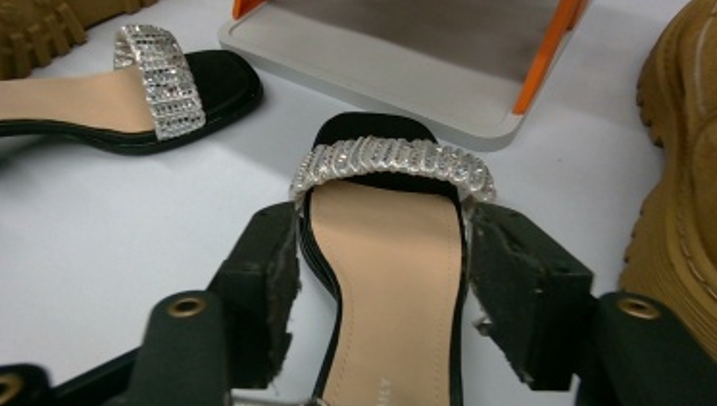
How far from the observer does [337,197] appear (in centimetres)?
22.0

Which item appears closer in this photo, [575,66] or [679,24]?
[679,24]

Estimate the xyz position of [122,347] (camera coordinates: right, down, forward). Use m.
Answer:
(-0.111, 0.067, 0.191)

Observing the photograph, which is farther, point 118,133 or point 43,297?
point 118,133

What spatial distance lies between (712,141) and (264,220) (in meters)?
0.170

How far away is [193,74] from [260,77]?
0.048 meters

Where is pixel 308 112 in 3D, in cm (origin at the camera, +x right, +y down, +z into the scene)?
(-3.4, -6.2, 28.4)

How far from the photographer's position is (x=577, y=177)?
0.243 meters

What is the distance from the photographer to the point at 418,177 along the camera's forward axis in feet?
0.727

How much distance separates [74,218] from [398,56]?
23.6 cm

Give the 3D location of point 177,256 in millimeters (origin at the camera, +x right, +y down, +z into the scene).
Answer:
(-96, 29, 220)

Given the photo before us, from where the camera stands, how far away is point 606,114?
273mm

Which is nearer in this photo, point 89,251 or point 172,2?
point 89,251

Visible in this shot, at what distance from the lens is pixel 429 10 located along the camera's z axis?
1.118 feet

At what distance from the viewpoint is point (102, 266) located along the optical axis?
0.217 meters

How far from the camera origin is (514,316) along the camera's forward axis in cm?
8.0

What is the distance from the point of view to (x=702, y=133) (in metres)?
0.169

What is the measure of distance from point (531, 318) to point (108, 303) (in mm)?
205

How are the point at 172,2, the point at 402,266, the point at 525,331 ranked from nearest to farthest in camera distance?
the point at 525,331
the point at 402,266
the point at 172,2

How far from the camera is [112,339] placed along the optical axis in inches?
7.59

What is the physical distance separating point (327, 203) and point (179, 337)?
160mm

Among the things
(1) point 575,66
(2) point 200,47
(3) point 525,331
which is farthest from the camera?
(2) point 200,47

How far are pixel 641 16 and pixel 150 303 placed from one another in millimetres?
409
